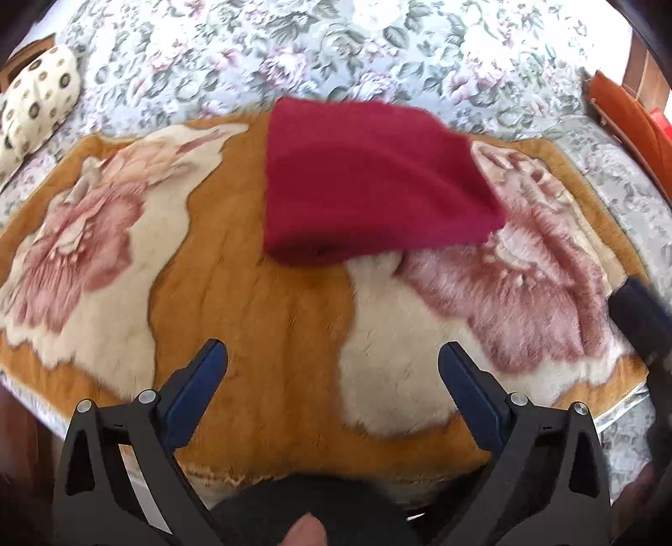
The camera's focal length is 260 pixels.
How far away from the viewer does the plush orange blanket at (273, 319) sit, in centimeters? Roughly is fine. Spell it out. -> sixteen centimetres
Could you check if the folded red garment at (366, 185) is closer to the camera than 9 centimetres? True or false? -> false
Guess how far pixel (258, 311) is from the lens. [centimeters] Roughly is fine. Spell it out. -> sixteen centimetres
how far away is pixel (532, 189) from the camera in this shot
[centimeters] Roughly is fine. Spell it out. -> twenty-seven centimetres
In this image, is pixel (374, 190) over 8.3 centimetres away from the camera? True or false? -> true
